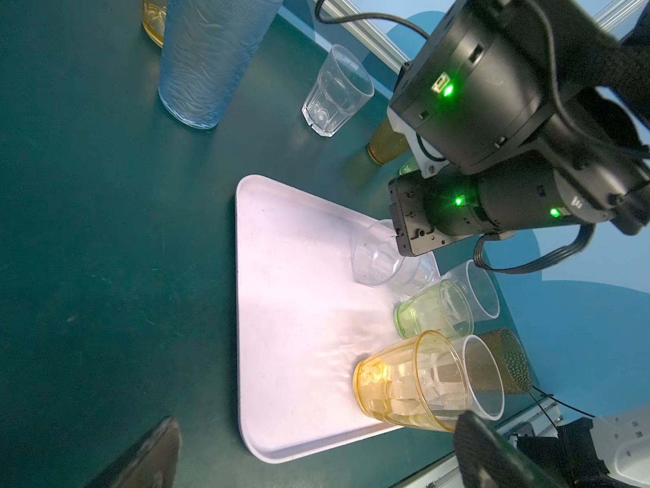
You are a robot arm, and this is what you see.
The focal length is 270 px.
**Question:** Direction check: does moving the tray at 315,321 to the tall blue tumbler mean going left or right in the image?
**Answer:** left

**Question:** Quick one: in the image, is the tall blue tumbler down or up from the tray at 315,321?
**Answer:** up

